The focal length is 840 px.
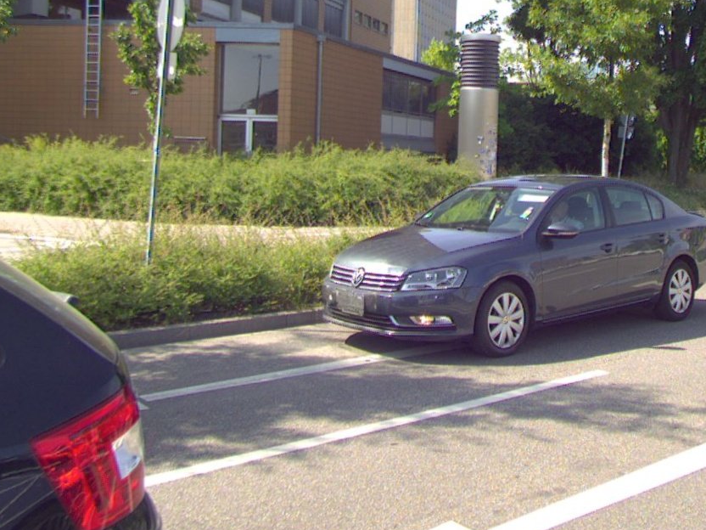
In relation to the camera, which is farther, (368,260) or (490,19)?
(490,19)

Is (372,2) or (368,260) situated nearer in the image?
(368,260)

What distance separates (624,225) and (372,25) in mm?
54043

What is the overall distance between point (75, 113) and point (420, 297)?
2276 cm

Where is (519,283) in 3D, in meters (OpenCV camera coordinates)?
(1.41, 0.15, 7.05)

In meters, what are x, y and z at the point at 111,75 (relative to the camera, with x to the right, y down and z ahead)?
(-7.48, -5.70, 26.33)

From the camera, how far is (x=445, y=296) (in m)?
6.61

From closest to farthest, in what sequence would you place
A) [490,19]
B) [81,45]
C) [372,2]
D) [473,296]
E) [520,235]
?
1. [473,296]
2. [520,235]
3. [490,19]
4. [81,45]
5. [372,2]

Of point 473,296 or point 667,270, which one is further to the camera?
point 667,270

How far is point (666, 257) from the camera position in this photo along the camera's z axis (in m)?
8.31

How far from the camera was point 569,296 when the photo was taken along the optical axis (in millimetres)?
7365

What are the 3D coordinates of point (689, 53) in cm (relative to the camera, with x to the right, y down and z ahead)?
(1413, -848, 3385)

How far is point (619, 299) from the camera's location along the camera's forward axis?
7818 mm

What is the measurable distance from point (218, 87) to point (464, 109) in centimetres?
919

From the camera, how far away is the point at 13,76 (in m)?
27.4

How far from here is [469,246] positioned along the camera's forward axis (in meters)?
6.87

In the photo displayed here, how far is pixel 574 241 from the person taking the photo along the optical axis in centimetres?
739

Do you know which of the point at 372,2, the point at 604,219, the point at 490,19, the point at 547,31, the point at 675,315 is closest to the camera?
the point at 604,219

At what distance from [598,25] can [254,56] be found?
16.9 meters

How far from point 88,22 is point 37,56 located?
84.5 inches

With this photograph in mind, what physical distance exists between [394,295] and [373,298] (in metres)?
0.17

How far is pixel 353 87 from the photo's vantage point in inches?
1104

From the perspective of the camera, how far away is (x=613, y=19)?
11634 mm
